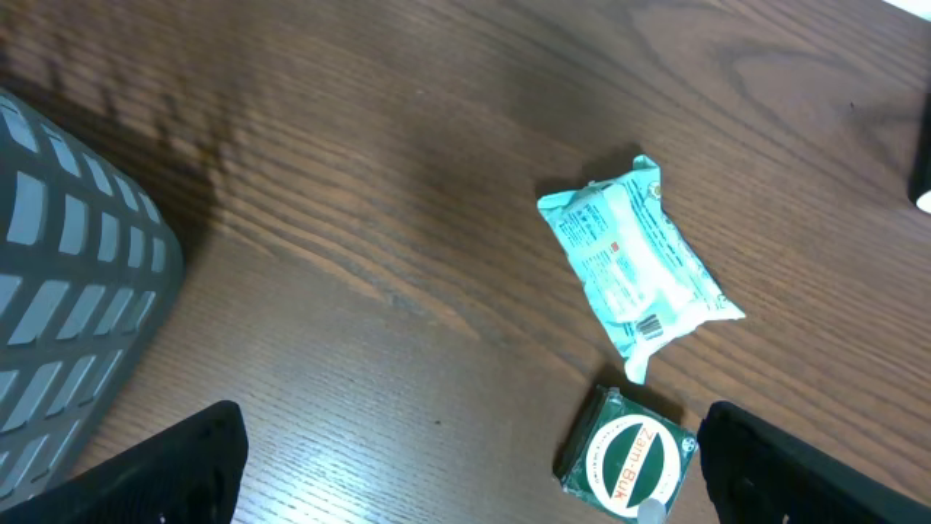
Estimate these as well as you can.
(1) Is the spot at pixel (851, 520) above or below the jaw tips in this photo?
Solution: below
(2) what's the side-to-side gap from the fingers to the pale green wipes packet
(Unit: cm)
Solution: 10.7 to the right
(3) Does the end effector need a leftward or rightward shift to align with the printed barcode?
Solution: right
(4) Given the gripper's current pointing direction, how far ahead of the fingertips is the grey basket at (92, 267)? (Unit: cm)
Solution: 8.9
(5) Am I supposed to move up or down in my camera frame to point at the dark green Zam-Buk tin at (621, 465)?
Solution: down
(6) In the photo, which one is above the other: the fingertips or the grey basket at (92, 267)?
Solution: the grey basket at (92, 267)
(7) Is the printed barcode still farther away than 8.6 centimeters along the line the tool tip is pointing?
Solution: yes
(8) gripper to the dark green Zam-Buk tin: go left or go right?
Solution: right
